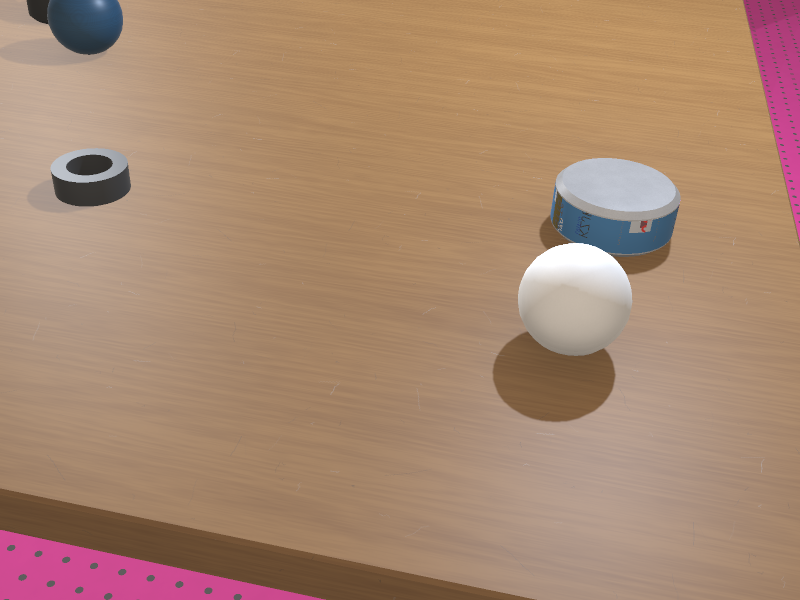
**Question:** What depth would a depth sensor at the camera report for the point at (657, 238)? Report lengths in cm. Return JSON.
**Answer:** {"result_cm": 64.0}

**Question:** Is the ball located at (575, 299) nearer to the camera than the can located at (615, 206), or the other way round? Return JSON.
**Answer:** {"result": "ball"}

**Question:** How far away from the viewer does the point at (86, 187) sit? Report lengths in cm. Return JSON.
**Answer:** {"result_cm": 66.1}

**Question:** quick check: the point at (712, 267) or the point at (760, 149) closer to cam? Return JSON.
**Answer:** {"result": "point at (712, 267)"}

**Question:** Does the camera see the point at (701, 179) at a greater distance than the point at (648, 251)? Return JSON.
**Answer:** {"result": true}

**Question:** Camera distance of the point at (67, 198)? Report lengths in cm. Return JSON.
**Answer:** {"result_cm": 66.8}

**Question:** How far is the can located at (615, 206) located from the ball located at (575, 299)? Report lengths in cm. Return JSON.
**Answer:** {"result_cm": 14.0}

